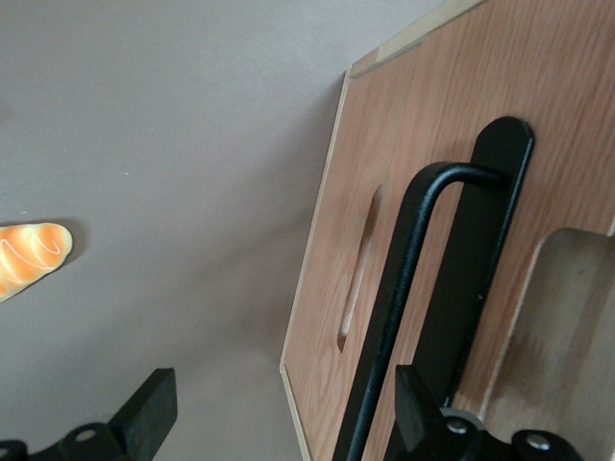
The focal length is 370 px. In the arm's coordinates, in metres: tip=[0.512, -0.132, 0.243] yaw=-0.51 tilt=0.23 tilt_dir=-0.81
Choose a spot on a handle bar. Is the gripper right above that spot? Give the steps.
Handle bar: at (404, 288)
Where the gripper would land: (247, 235)
Gap right in the picture: about 0.045 m
Gap up in the picture: about 0.034 m, ignoring height (the point only appears below the landing spot because of the viewpoint)
Picture right, in the arm's axes = (cos(yaw), sin(yaw)) = (cos(-0.51), sin(-0.51)) = (0.873, -0.488)
Picture up, in the arm's axes = (-sin(yaw), cos(yaw)) = (0.488, 0.873)
Move = gap right * picture right + gap up * picture up = 0.045 * (0.873, -0.488) + 0.034 * (0.488, 0.873) = (0.056, 0.008) m
Target = tip + move = (0.512, -0.132) + (0.056, 0.008) = (0.568, -0.124) m
Distance to move = sqrt(0.056^2 + 0.008^2) = 0.057 m
Lined up (within 0.02 m)? 0.057 >= 0.02, so no
